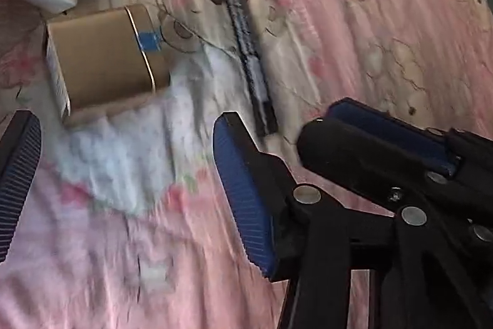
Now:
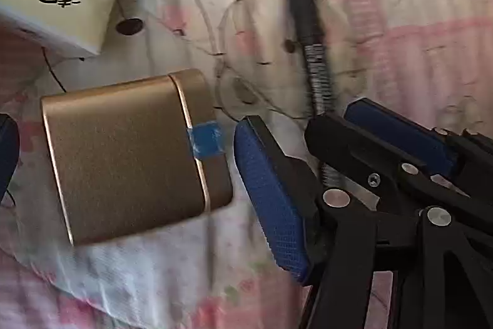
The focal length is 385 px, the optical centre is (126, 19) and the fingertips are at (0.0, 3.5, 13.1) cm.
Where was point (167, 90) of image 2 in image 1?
[122, 14]
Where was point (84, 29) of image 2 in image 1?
out of view
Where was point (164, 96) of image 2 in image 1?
[120, 17]
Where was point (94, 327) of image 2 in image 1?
[87, 205]
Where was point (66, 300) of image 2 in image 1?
[65, 184]
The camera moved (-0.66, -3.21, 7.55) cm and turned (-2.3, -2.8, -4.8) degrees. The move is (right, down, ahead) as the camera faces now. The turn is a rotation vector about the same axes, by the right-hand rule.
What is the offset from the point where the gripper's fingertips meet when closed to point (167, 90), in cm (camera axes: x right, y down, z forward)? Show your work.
Match in image 1: (122, 14)
Lens distortion: small
Corrected for the turn = (122, 14) rotated by (2.3, 2.8, 4.8) degrees = (142, -1)
Shift in y = -1 − 90 = -91 px
Pixels from centre = -1 − 19 = -20 px
Depth = (focal length × move down − pixels from centre × move ahead) / shift = (385 × (-3.21) − (-20) × 7.55) / (-91) = (-1235.85 − (-151)) / (-91) = -1084.85 / (-91) = 11.9 cm
Right of the camera = (x − centre x) × depth / focal length = (167 − 126) × 11.9 / 385 = 1.3 cm
Down from the camera = (y − centre y) × depth / focal length = (90 − 19) × 11.9 / 385 = 2.2 cm
From the fingertips = (right, down, depth) − fingertips = (1.3, 2.2, 11.9) − (0.0, 3.5, 13.1) = (1.3, -1.3, -1.2) cm
Between the fingers? maybe
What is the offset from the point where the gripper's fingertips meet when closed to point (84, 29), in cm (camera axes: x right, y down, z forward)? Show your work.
Match in image 1: out of view, so can't triangulate
Depth by eye ≈ 13.9 cm
Right of the camera = (x − centre x) × depth / focal length = (84 − 126) × 13.9 / 385 = -1.5 cm
Down from the camera = (y − centre y) × depth / focal length = (29 − 19) × 13.9 / 385 = 0.4 cm
From the fingertips = (right, down, depth) − fingertips = (-1.5, 0.4, 13.9) − (0.0, 3.5, 13.1) = (-1.5, -3.1, 0.8) cm
Between the fingers? no
